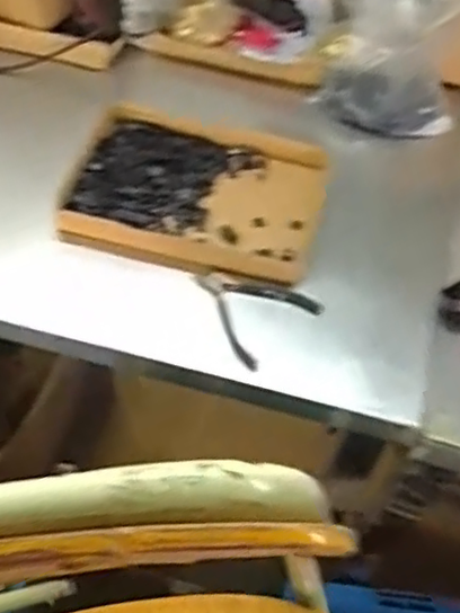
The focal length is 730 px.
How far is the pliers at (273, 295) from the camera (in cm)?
88.4
